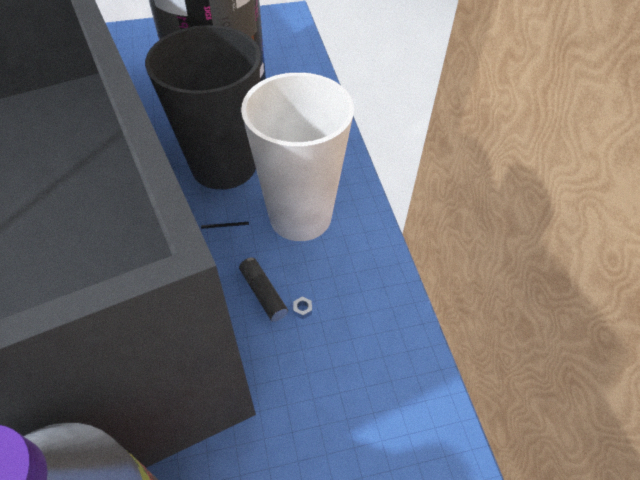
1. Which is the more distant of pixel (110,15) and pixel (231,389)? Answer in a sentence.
Of pixel (110,15) and pixel (231,389), the one sitting further away is pixel (110,15).
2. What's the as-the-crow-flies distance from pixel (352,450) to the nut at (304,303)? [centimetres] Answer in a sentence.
Pixel (352,450) and the nut at (304,303) sit about 10.4 cm from each other.
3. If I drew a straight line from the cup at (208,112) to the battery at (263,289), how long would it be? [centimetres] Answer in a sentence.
Measured in 3D, the distance from the cup at (208,112) to the battery at (263,289) is 12.9 cm.
